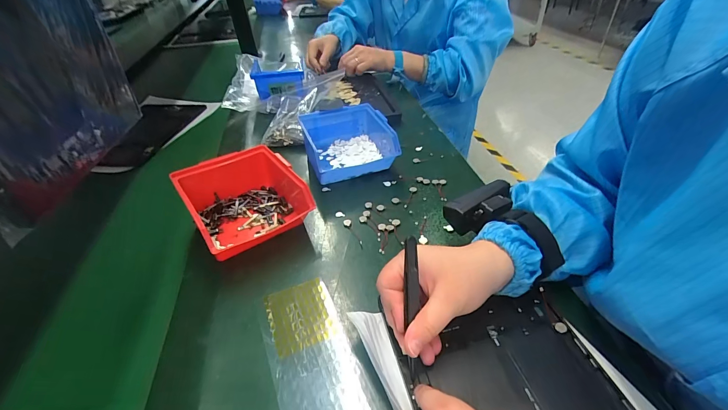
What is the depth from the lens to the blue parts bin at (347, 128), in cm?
49.7
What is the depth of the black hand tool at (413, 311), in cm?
25.8
